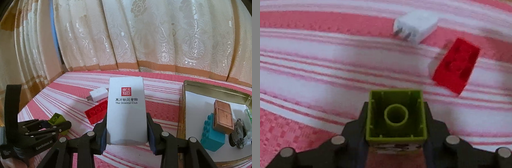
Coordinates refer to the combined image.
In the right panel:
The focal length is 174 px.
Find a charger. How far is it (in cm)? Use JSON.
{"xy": [416, 27], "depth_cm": 19.0}
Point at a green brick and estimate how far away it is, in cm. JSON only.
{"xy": [397, 117], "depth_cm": 10.1}
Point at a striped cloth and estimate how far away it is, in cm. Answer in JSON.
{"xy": [286, 68], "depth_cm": 16.2}
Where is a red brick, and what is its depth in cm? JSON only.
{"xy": [455, 65], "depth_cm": 15.6}
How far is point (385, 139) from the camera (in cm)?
8.1
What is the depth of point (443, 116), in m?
0.142
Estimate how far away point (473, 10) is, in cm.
29.0
